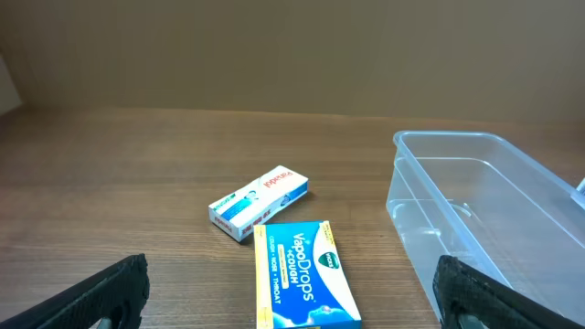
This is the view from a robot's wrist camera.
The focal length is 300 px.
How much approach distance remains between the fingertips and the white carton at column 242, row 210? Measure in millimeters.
roughly 198 mm

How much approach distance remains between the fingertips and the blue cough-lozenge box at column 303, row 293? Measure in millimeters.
roughly 100 mm

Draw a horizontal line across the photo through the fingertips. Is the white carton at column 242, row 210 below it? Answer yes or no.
no

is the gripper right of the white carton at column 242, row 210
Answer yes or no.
yes

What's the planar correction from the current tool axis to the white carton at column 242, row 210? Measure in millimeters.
54 mm to the left, then 114 mm down

